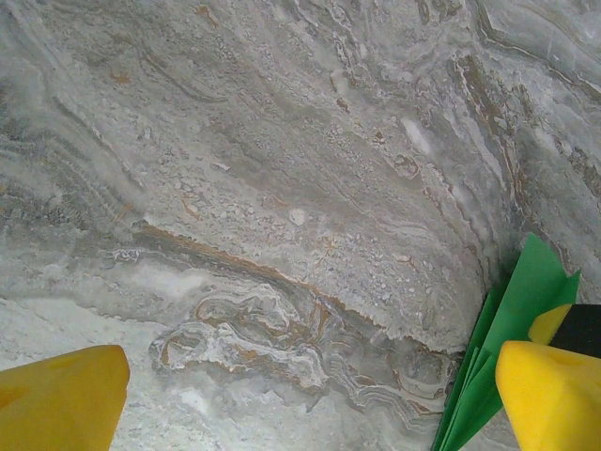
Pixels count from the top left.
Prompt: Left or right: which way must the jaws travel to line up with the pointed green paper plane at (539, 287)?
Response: right

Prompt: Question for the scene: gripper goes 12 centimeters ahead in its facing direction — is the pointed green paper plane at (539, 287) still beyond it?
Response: yes

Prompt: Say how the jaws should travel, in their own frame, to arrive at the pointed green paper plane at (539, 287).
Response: 18.7 centimeters to the right, 10.0 centimeters down, 17.9 centimeters forward

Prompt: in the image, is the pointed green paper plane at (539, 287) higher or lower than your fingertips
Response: higher

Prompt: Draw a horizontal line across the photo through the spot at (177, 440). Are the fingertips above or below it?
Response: above

